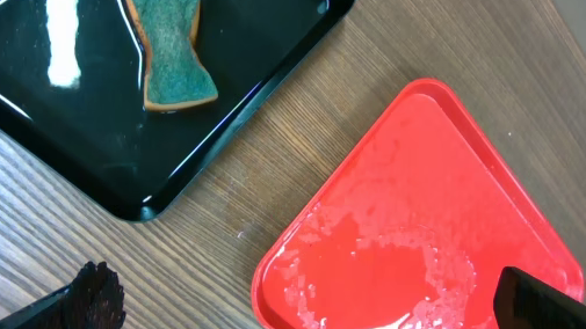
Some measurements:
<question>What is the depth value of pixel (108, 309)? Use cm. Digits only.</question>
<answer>9.4</answer>
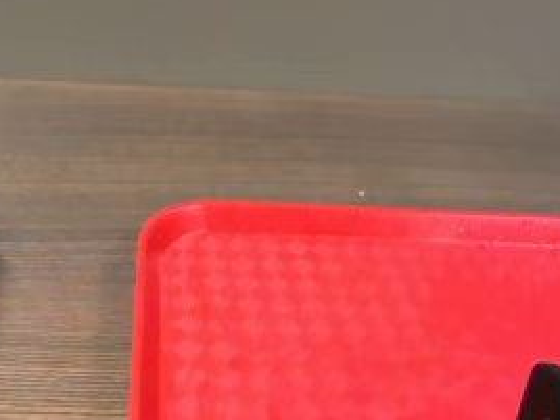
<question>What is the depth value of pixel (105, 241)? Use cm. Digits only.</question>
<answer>40.2</answer>
